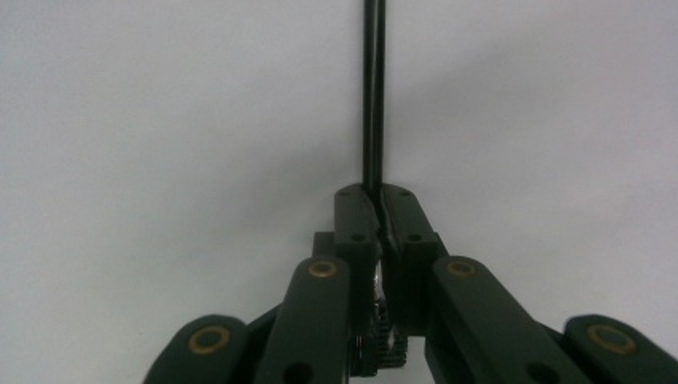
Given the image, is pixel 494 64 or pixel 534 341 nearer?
pixel 534 341

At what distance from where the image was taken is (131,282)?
0.351 feet

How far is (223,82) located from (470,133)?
0.073 metres

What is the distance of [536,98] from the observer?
103 mm

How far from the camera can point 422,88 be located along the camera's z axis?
0.329ft

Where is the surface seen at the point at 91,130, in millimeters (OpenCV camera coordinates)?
(-69, -17, 96)

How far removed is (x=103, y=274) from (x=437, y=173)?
0.107 meters

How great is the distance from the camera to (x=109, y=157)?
0.323 feet

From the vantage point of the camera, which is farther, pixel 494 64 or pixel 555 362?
pixel 494 64

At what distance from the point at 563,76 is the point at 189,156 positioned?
113 mm

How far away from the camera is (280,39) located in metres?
0.095

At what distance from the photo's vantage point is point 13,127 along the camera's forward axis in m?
0.095

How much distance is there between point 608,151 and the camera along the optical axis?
0.109 metres

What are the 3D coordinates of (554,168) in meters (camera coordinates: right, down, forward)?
(0.068, -0.007, 0.109)

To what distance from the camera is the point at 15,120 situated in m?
0.094

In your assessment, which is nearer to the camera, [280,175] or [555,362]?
[555,362]

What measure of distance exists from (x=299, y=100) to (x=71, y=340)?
0.345ft
